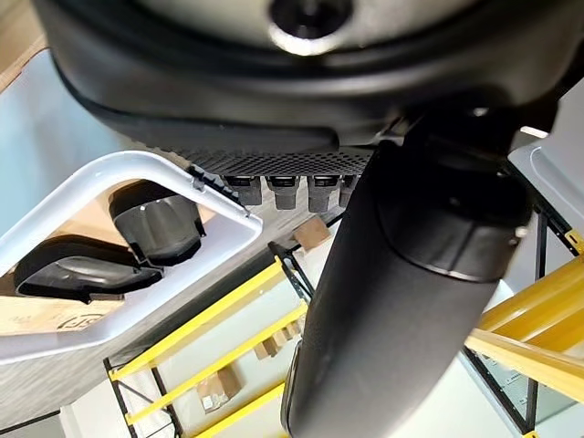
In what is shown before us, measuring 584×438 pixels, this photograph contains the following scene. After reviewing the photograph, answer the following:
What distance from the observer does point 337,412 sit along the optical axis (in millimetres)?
83

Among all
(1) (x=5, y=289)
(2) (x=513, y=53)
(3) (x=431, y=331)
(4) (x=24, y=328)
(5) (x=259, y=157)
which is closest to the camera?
(2) (x=513, y=53)

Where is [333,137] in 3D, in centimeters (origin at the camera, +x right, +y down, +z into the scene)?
(0.6, -2.3, 6.7)

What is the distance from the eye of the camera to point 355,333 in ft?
0.231

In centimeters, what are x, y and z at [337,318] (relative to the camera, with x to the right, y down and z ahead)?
(0.8, 2.3, 7.4)

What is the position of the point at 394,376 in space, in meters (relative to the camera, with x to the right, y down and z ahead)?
(0.022, 0.036, 0.069)

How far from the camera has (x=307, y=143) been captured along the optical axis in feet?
0.223

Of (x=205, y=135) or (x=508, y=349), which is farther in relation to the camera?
(x=508, y=349)

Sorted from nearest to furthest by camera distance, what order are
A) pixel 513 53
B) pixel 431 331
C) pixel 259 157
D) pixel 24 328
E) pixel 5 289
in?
pixel 513 53, pixel 431 331, pixel 259 157, pixel 5 289, pixel 24 328

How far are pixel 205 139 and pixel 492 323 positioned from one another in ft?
2.250

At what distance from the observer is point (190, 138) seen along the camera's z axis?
0.221 feet

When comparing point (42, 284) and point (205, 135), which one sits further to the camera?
point (42, 284)

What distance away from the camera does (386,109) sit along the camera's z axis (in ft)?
0.185

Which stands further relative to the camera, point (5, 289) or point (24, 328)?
point (24, 328)

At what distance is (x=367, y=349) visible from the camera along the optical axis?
6.9cm

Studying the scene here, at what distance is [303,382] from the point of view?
9.0 centimetres

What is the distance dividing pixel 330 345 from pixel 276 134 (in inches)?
2.27

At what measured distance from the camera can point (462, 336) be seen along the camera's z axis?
63 mm

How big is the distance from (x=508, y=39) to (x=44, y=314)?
2.541 feet

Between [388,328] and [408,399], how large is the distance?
0.024 meters

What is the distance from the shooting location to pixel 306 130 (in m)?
0.064
